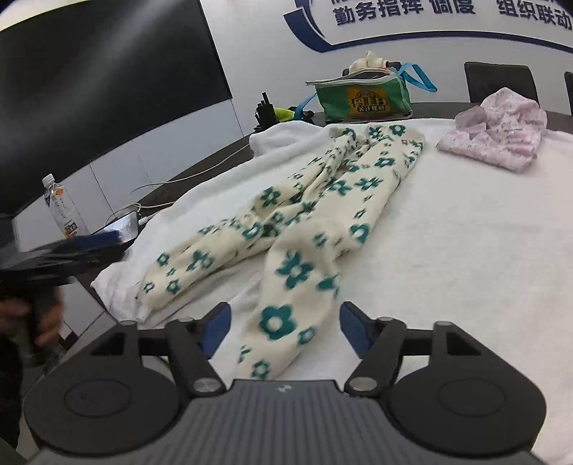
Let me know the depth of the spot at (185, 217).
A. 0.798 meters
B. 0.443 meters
B. 0.443 meters
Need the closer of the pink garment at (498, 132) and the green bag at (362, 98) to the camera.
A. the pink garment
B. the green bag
A. the pink garment
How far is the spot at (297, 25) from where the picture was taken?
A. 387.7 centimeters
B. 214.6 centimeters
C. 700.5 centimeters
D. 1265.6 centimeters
B. 214.6 centimeters
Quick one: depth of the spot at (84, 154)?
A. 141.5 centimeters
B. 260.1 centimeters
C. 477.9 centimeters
A. 141.5 centimeters
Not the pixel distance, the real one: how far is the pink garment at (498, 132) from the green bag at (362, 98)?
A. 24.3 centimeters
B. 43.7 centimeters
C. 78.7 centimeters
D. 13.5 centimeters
B. 43.7 centimeters
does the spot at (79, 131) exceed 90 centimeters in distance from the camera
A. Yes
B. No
A. Yes
